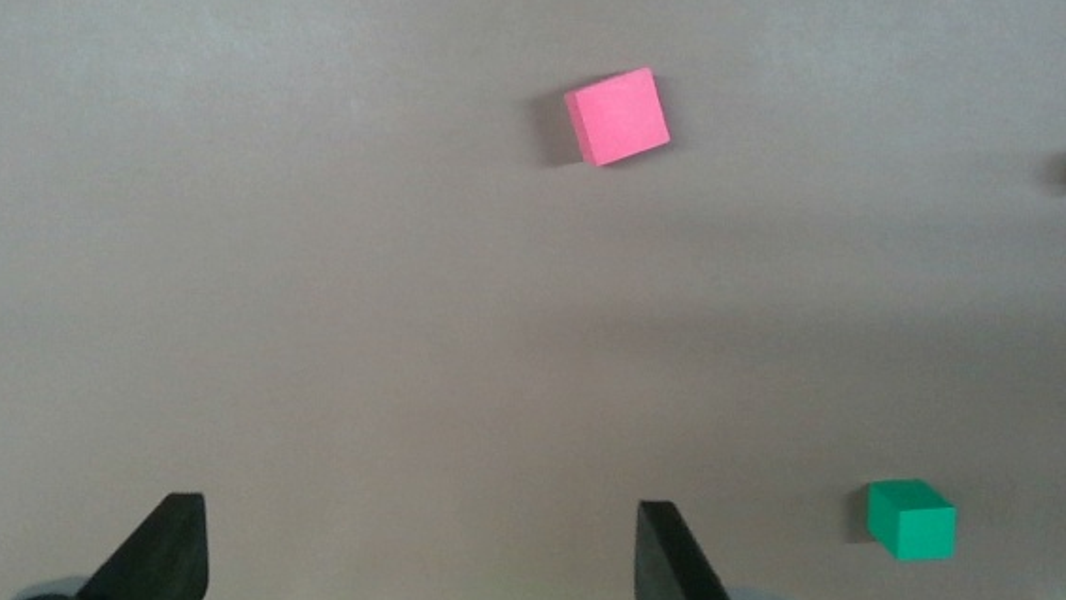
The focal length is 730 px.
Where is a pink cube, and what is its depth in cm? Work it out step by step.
Location: (619, 123)
Endpoints: (576, 131), (661, 104)
Apparent span = √((661 - 576)² + (131 - 104)²) = 89 px
Real span ≈ 6.6 cm
Depth = focal length × real span / apparent span = 730 × 6.6 / 89 = 54.1 cm
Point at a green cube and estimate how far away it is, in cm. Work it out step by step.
Location: (912, 519)
Endpoints: (912, 480), (912, 559)
Apparent span = 559 - 480 = 79 px
Real span ≈ 7.1 cm
Depth = focal length × real span / apparent span = 730 × 7.1 / 79 = 65.6 cm
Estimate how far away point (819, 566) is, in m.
0.701
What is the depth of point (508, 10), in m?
0.595
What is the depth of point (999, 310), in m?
0.648
